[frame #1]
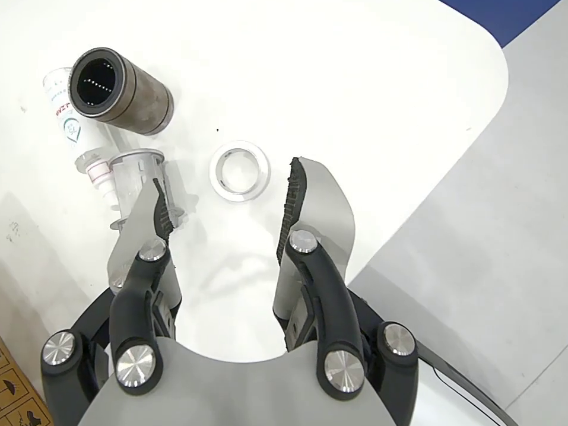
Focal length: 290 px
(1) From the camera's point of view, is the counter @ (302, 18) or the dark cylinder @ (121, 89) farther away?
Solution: the counter
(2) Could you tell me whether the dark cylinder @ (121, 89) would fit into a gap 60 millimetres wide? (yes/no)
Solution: yes
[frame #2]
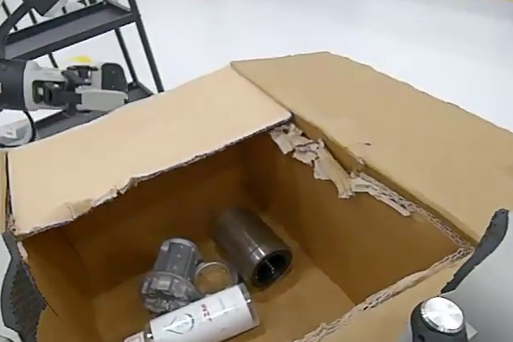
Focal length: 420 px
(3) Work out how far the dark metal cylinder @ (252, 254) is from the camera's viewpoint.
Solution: 374 millimetres
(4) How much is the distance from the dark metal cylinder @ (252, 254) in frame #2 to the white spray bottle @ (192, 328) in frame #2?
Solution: 81 millimetres
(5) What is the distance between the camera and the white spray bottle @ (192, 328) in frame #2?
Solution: 339 millimetres
